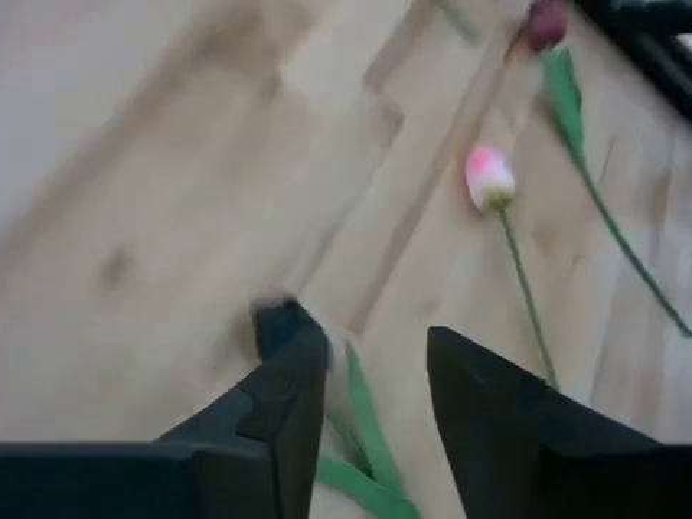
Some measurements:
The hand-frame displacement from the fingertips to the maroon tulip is 17.1cm to the right, 10.9cm up and 35.4cm forward.
